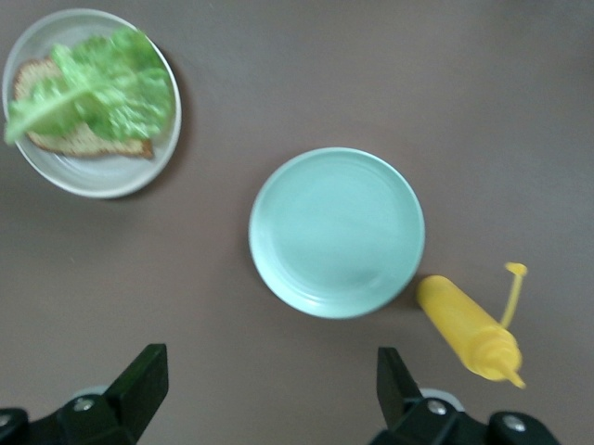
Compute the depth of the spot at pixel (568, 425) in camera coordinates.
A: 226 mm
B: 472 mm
B
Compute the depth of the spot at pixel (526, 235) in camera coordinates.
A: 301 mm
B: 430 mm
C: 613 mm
B
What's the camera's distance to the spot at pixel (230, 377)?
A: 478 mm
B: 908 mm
A
